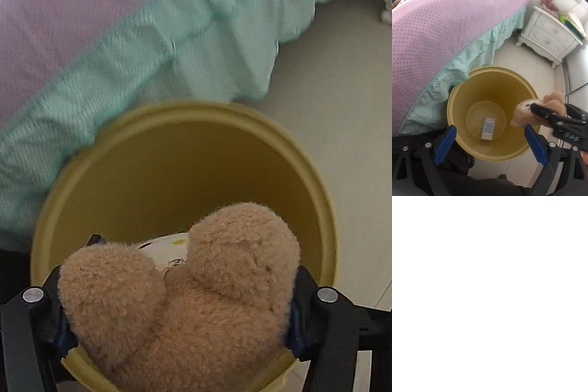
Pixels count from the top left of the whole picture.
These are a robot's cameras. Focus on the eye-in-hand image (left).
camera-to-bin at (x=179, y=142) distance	31 cm
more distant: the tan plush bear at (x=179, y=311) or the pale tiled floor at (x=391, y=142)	the pale tiled floor
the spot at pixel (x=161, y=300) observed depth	8 cm
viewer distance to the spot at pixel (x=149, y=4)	24 cm
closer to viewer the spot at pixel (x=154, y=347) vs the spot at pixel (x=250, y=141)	the spot at pixel (x=154, y=347)
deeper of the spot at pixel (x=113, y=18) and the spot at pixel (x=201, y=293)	the spot at pixel (x=113, y=18)
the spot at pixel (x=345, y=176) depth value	46 cm
